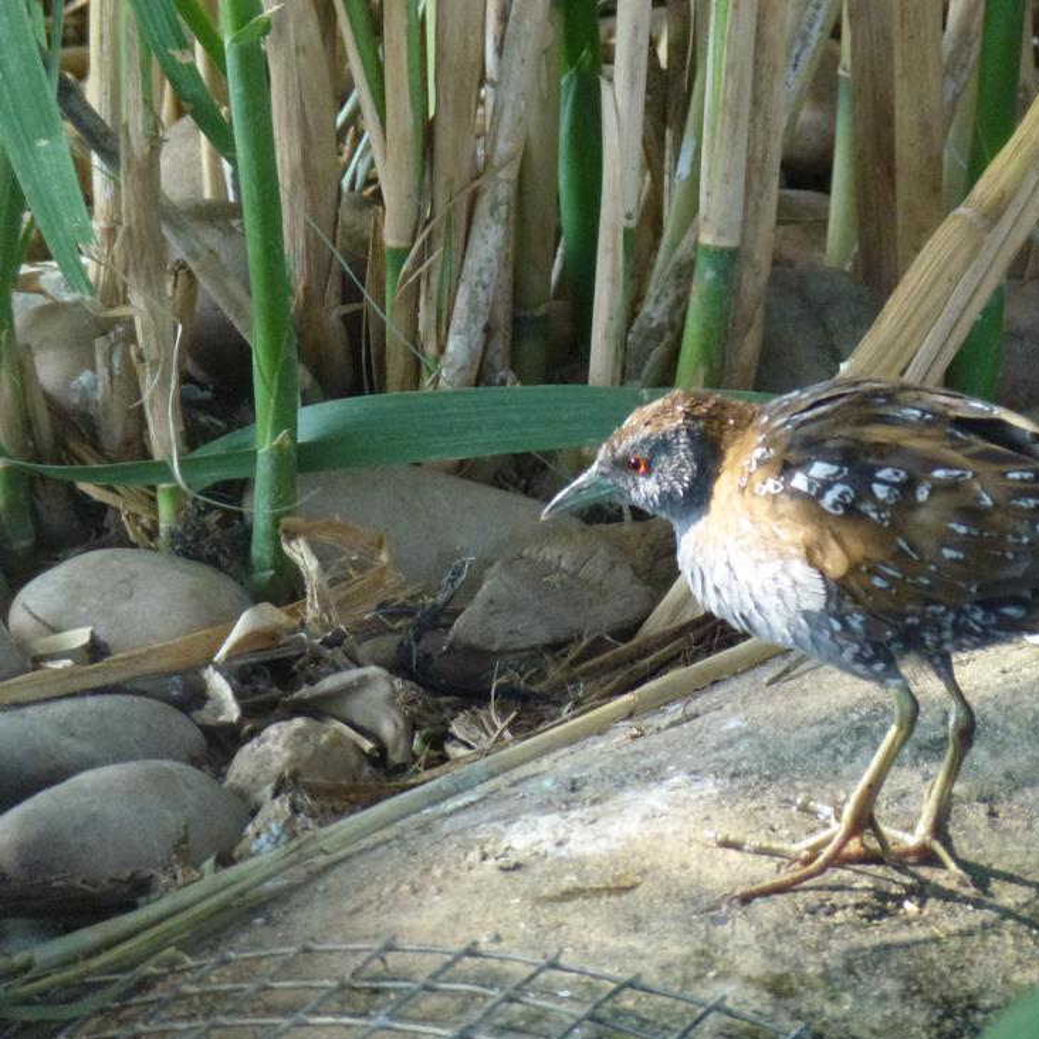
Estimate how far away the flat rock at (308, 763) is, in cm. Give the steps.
Edges: (224, 778), (363, 745)
True size: about 3.1 cm
Size in pixels = sqrt((363 - 224)^2 + (778 - 745)^2) = 143 px
Focal length: about 16000 px
Depth = focal length * true size / size in pixels = 16000 * 3.1 / 143 = 346.9 cm
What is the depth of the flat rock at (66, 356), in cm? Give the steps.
Edges: (67, 298), (67, 410)
True size: about 2.6 cm
Size in pixels = 410 - 298 = 112 px
Depth = focal length * true size / size in pixels = 16000 * 2.6 / 112 = 371.4 cm
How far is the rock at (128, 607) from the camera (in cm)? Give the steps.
Edges: (12, 600), (251, 600)
True size: about 5.4 cm
Size in pixels = 251 - 12 = 239 px
Depth = focal length * true size / size in pixels = 16000 * 5.4 / 239 = 361.5 cm
